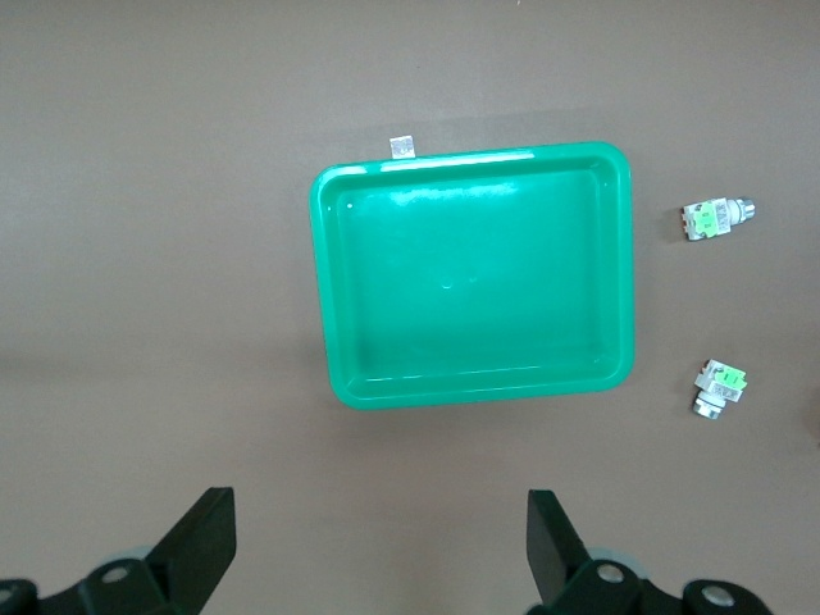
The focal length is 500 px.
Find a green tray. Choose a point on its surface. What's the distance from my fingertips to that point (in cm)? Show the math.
Where the fingertips would meet: at (382, 500), depth ≈ 16.4 cm
Green tray: at (474, 269), depth ≈ 55.8 cm
Forward = object depth − fingertip depth = 55.8 − 16.4 = 39.4 cm
Right of the fingertips ≈ 7.8 cm
Down from the fingertips ≈ -11.1 cm
Distance = √(forward² + right² + down²) = √(39.4² + 7.8² + (-11.1)²) = 41.7 cm
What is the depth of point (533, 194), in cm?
54.2
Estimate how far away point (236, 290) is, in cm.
56.6
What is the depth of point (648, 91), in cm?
51.8
